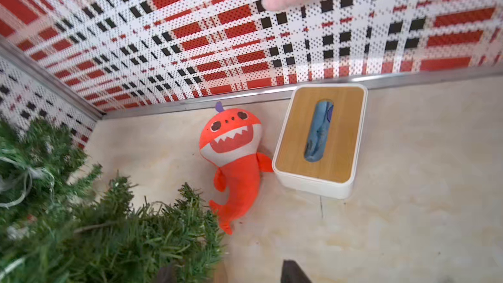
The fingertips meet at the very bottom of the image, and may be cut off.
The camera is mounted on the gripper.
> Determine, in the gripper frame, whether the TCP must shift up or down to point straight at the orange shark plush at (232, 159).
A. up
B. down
B. down
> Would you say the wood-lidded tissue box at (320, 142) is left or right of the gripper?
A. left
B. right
B. right
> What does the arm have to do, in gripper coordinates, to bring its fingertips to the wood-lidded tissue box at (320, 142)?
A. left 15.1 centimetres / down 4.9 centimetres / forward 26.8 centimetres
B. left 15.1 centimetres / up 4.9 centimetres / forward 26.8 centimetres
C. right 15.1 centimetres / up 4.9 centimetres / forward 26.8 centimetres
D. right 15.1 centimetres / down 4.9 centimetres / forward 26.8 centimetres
D. right 15.1 centimetres / down 4.9 centimetres / forward 26.8 centimetres
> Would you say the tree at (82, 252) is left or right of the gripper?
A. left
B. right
A. left
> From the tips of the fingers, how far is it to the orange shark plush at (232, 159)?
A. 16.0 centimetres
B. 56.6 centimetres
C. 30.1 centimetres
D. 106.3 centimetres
C. 30.1 centimetres
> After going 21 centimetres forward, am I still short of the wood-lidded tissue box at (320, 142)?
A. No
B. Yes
B. Yes
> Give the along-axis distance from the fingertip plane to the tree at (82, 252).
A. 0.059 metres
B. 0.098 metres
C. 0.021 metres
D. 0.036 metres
A. 0.059 metres
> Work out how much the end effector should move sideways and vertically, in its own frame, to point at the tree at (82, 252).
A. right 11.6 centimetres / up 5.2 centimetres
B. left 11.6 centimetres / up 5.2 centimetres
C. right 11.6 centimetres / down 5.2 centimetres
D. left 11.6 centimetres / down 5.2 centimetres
D. left 11.6 centimetres / down 5.2 centimetres
